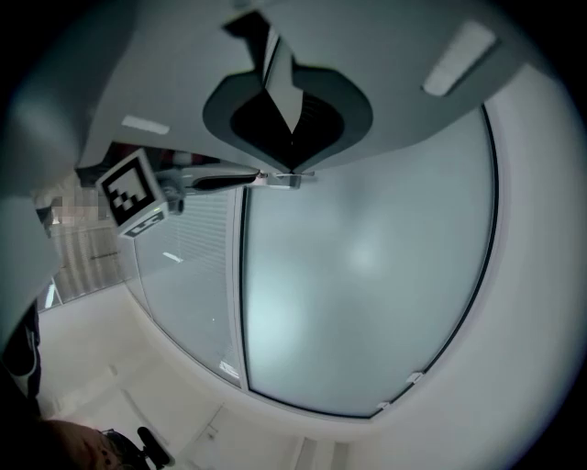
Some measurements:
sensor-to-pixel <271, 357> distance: 0.50 meters
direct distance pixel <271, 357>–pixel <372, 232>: 0.66 meters
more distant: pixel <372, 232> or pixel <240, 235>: Pixel <240, 235>
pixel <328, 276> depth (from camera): 0.39 meters
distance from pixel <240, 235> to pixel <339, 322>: 0.43 meters
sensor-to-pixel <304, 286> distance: 0.42 meters
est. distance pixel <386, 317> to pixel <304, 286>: 0.28 meters
